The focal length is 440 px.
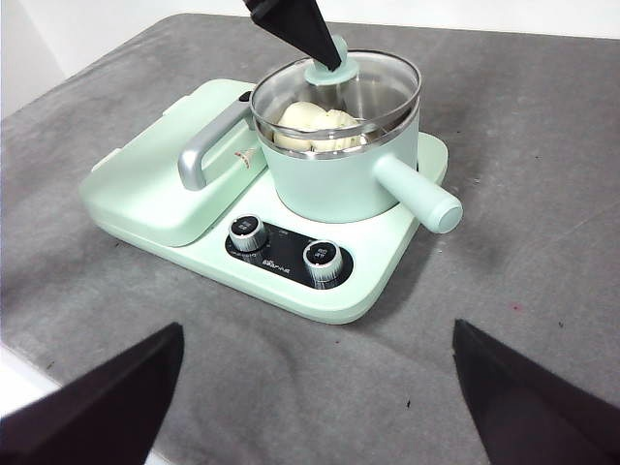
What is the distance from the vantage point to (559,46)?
0.68m

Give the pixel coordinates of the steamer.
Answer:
[334, 185]

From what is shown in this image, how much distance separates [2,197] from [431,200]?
24.83 inches

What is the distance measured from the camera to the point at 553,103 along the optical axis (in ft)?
1.91

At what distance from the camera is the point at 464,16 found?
75.6 cm

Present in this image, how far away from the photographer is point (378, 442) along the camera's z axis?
0.34 metres

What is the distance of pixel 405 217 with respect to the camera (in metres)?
0.41

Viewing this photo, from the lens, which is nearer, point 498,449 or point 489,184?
point 498,449

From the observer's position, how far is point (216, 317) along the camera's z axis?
1.435ft

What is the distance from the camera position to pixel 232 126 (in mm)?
455

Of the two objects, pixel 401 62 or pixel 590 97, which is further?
pixel 590 97

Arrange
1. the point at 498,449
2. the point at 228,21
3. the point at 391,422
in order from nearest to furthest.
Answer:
the point at 498,449 → the point at 391,422 → the point at 228,21

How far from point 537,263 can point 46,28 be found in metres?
1.55

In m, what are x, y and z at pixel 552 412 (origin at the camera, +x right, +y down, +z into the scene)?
(0.041, 0.032, 0.078)

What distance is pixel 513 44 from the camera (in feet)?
2.31

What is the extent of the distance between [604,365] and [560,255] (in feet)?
0.37

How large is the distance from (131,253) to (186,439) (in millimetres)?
242

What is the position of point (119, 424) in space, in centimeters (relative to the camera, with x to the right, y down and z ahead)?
(-4.1, 4.0, 9.0)

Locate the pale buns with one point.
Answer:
(315,127)
